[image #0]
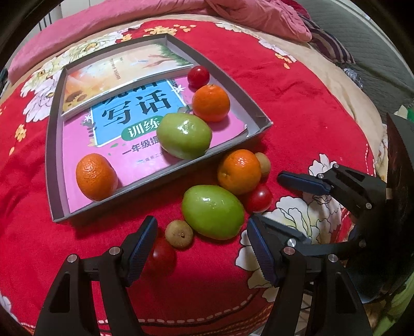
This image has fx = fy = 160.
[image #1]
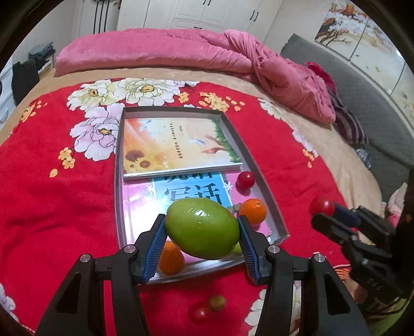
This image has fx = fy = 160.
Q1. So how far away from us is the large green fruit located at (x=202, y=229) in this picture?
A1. Approximately 9.3 cm.

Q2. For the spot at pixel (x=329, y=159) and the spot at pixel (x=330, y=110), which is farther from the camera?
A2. The spot at pixel (x=330, y=110).

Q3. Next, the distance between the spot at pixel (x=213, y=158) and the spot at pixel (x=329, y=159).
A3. Approximately 49.0 cm.

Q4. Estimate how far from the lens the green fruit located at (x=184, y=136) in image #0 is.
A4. Approximately 12.3 cm.

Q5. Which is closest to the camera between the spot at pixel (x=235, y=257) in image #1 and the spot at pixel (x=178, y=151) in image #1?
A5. The spot at pixel (x=235, y=257) in image #1.

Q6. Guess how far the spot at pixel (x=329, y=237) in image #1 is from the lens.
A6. Approximately 10.3 cm.

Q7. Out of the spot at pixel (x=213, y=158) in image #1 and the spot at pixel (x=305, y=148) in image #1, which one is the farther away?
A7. The spot at pixel (x=305, y=148) in image #1.

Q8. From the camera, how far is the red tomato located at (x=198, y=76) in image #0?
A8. Approximately 17.6 cm.

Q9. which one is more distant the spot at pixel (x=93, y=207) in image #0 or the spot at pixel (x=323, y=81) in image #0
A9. The spot at pixel (x=323, y=81) in image #0.

